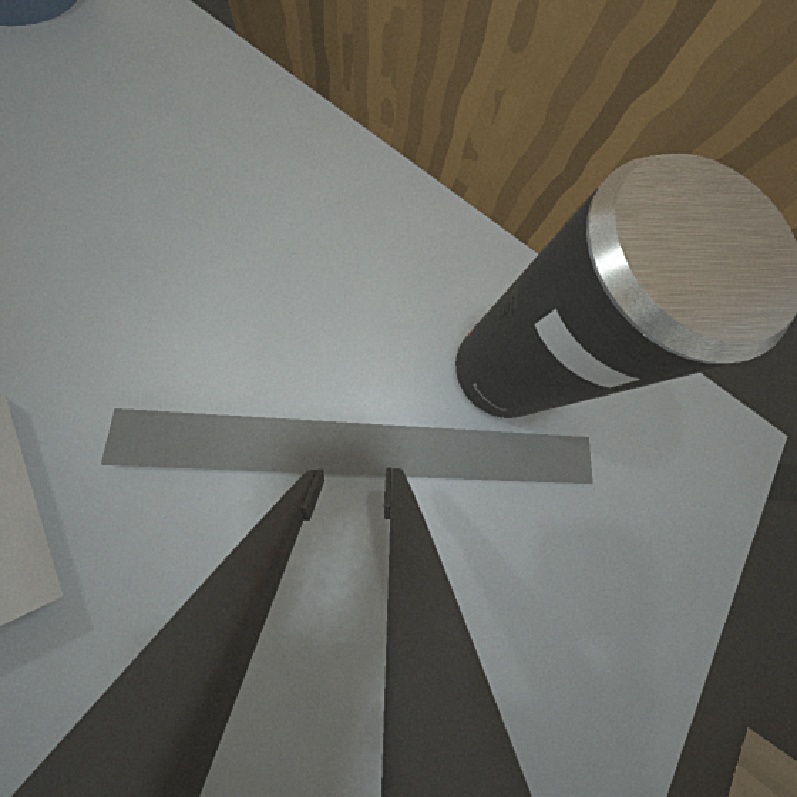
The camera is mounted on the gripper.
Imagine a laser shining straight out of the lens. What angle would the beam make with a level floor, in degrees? 77 deg
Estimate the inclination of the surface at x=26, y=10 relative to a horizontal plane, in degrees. 90 deg
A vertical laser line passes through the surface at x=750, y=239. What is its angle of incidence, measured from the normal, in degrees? 0 deg
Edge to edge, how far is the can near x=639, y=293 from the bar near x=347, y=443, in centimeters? 0.9 cm
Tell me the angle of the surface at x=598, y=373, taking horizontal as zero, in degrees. 90 deg
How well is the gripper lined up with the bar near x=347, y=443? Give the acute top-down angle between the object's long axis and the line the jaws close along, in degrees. 4 deg
